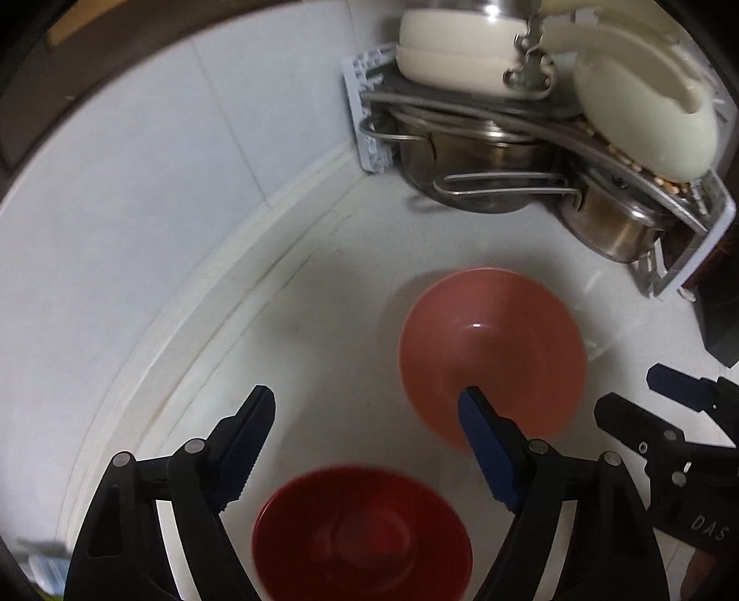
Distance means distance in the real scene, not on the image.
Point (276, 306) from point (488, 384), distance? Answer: 0.198 meters
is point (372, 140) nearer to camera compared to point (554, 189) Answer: no
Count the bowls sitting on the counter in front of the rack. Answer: Two bowls
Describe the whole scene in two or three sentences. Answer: A pale kitchen-like counter is seen from above, with a pink bowl and a dark red bowl resting on it near black gripper fingers with blue pads. In the back corner, metal pots sit beneath a small rack that holds cream-coloured cookware. A light tiled wall runs along the left side.
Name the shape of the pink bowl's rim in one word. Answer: Round
